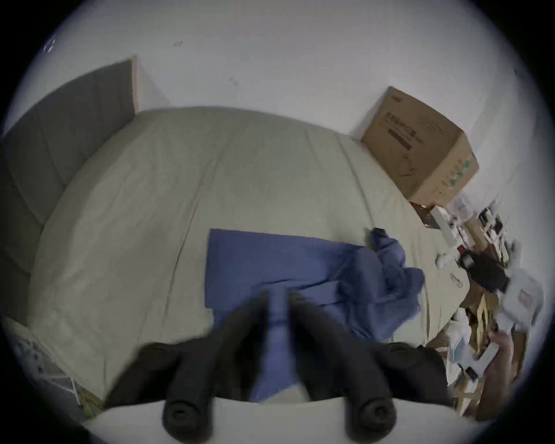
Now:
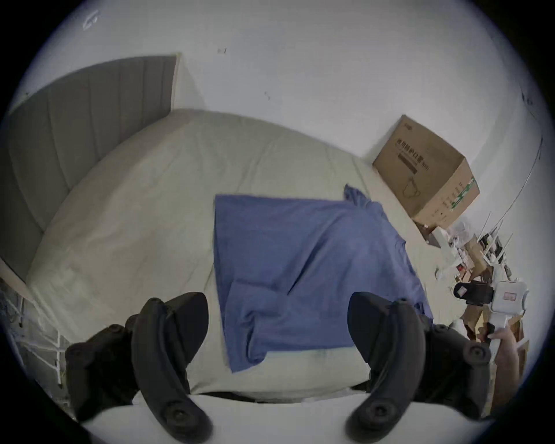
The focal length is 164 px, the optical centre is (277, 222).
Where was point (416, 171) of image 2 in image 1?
[410, 148]
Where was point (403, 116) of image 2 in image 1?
[390, 88]
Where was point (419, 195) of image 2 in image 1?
[415, 173]
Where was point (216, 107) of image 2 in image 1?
[181, 102]
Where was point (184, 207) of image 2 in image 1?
[136, 233]
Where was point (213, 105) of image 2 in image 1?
[178, 101]
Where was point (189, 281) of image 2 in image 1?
[147, 320]
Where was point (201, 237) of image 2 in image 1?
[154, 267]
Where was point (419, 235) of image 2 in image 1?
[418, 218]
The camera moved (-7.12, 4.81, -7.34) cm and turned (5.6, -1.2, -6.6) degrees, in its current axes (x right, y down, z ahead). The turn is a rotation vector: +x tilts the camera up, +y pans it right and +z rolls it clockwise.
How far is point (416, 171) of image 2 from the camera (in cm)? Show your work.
Match in image 1: (410, 148)
Lens distortion: too large to triangulate
Depth by eye ≈ 72.9 cm
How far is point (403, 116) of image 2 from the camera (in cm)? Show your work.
Match in image 1: (390, 88)
Lens distortion: too large to triangulate
Depth by eye ≈ 80.1 cm
